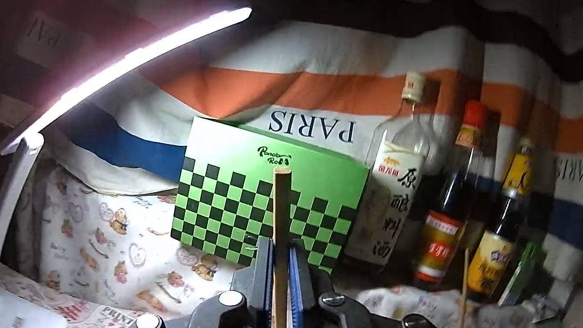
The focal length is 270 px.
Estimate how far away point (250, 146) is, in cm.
24.2
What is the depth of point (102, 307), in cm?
28.9
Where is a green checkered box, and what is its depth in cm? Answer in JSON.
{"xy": [235, 199], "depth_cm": 25.2}
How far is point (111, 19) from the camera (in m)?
0.255
